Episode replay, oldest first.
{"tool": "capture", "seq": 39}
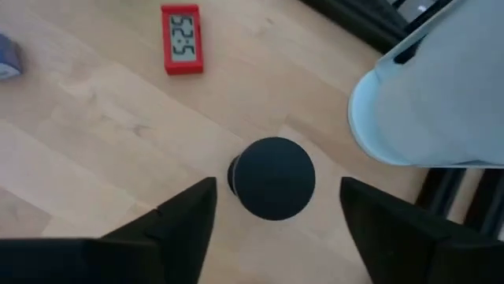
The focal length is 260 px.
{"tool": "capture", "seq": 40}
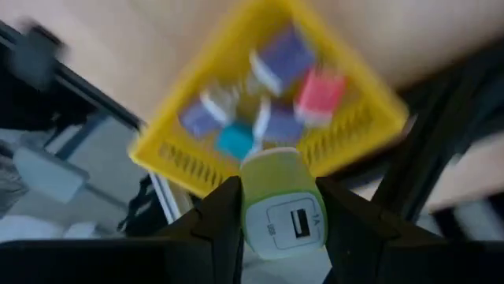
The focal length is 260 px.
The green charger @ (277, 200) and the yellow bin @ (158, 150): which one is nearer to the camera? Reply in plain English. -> The green charger, I think.
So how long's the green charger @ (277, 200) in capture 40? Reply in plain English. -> About 1.6 inches, I think.
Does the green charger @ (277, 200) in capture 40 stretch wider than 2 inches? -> no
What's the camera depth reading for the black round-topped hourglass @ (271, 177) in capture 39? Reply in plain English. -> It's 5.2 inches away.
